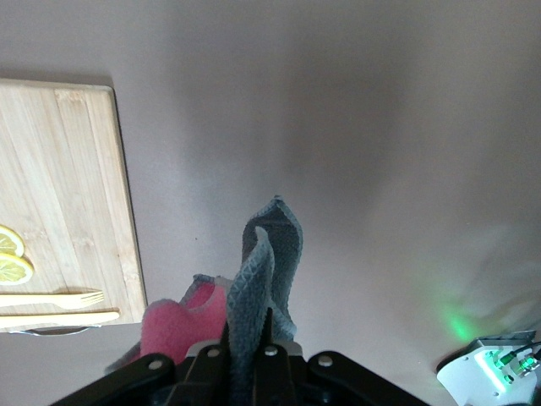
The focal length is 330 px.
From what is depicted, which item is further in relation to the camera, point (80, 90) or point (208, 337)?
point (80, 90)

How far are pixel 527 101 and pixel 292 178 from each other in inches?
10.48

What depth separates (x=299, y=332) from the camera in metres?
0.546

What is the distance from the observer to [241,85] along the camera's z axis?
293mm

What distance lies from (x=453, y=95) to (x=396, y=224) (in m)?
0.170

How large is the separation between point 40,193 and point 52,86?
10.7cm

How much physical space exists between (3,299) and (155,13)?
366 mm

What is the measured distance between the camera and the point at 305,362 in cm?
11.6

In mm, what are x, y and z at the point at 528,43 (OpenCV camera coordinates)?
(246, -154, 312)

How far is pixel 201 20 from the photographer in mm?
258

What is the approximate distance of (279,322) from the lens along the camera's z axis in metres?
0.154

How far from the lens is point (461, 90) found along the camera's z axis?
1.079 feet

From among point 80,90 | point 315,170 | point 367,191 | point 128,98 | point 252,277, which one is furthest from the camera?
point 367,191

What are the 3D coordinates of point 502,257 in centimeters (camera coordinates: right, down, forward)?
(36.3, 8.4, 51.2)

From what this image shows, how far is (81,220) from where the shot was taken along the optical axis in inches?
13.15

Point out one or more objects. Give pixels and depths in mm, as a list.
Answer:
- grey cloth (269, 255): 133 mm

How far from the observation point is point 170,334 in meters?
0.158

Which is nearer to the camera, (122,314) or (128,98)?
(128,98)
